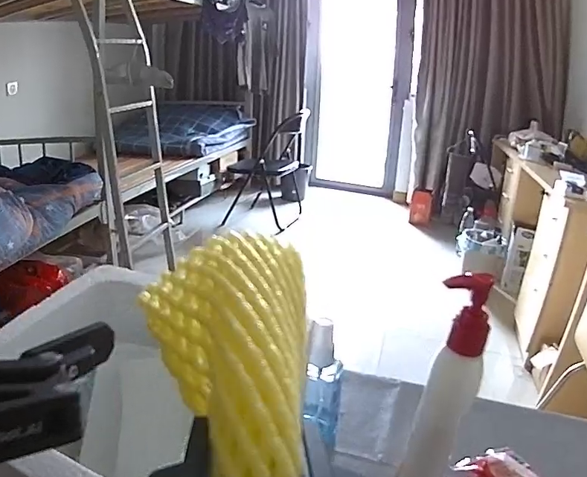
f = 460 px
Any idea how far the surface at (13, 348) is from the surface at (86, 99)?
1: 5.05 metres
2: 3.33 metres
2
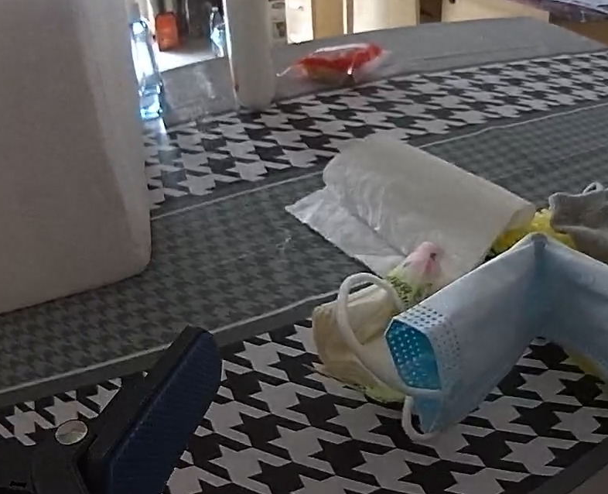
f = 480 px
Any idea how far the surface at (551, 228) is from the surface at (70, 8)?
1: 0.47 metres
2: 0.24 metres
2
